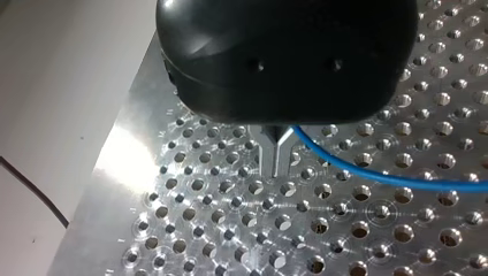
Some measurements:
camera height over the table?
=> around 18.3 cm
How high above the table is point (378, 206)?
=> around 0.0 cm
